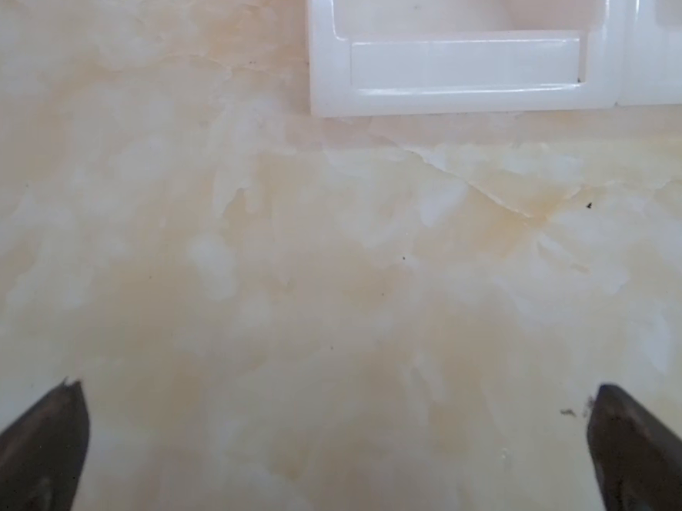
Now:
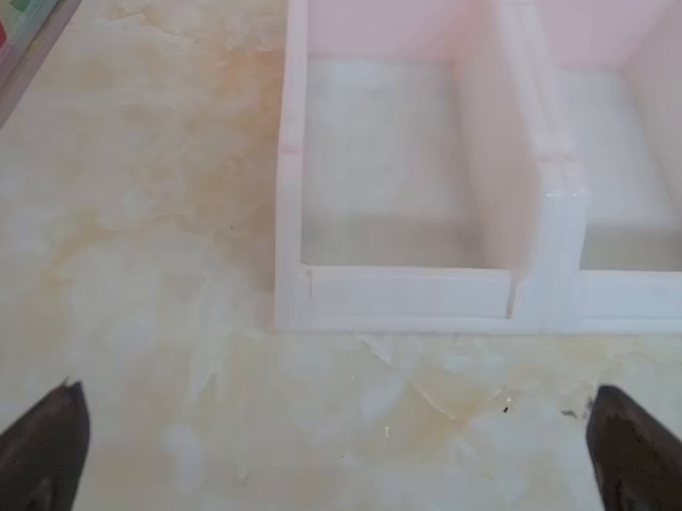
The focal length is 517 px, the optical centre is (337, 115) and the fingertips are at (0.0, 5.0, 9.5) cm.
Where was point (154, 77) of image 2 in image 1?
out of view
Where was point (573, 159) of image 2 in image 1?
out of view
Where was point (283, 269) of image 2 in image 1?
[317, 36]
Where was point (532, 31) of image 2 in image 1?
out of view
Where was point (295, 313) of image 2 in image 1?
[335, 93]
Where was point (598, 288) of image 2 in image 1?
[680, 49]
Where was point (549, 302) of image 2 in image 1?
[627, 65]
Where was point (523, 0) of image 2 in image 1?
out of view
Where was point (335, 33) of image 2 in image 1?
out of view
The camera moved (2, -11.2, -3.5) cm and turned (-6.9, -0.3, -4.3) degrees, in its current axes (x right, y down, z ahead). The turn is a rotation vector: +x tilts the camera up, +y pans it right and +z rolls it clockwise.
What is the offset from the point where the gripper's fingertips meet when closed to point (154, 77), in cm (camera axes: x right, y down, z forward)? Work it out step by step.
In image 1: out of view, so can't triangulate
Depth ≈ 32.4 cm
Right of the camera = (x − centre x) × depth / focal length = (154 − 337) × 32.4 / 517 = -11.5 cm
Down from the camera = (y − centre y) × depth / focal length = (77 − 115) × 32.4 / 517 = -2.4 cm
From the fingertips = (right, down, depth) − fingertips = (-11.5, -2.4, 32.4) − (0.0, 5.0, 9.5) = (-11.5, -7.4, 22.9) cm
Would closing now pinch that exact spot? no
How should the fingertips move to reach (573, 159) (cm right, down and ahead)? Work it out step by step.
In image 1: out of view, so can't triangulate
Depth ≈ 22.2 cm
Right of the camera = (x − centre x) × depth / focal length = (573 − 337) × 22.2 / 517 = 10.1 cm
Down from the camera = (y − centre y) × depth / focal length = (159 − 115) × 22.2 / 517 = 1.9 cm
From the fingertips = (right, down, depth) − fingertips = (10.1, 1.9, 22.2) − (0.0, 5.0, 9.5) = (10.1, -3.1, 12.7) cm
Would closing now pinch that exact spot? no
